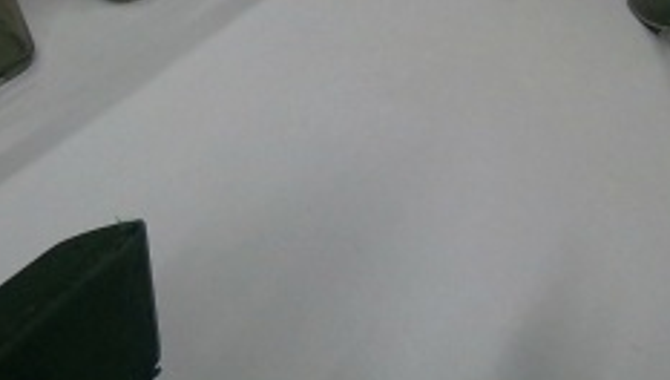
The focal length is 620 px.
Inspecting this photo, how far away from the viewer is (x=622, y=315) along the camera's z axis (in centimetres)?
15.3

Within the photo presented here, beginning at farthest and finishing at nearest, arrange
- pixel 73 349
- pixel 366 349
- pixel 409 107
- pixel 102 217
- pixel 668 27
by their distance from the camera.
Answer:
pixel 668 27 > pixel 409 107 > pixel 102 217 > pixel 366 349 > pixel 73 349

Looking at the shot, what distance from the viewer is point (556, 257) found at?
16.3cm

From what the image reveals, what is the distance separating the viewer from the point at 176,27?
21.4 cm

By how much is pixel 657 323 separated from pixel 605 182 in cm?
4.6

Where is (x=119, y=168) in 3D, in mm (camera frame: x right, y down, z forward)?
(-59, -6, 176)

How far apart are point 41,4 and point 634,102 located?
202 mm

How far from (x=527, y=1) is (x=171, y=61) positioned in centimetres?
13.2

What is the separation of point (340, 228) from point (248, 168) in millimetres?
32

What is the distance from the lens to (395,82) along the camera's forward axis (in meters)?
0.203

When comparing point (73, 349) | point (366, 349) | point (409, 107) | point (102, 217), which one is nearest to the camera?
point (73, 349)

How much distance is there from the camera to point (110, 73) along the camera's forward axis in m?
0.200

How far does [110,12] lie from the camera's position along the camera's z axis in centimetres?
21.7

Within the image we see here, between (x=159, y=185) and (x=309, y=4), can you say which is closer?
(x=159, y=185)

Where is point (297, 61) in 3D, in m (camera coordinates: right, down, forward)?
(-0.012, -0.042, 0.206)

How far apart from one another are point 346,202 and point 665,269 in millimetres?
89

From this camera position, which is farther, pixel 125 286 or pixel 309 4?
pixel 309 4

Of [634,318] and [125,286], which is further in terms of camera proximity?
[634,318]

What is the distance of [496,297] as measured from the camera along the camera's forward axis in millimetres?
155

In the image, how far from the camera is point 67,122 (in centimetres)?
18.7

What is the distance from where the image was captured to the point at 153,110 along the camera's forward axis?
0.626 feet

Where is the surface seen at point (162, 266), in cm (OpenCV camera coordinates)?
(-4.2, 1.9, 15.8)

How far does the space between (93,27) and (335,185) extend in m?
0.101
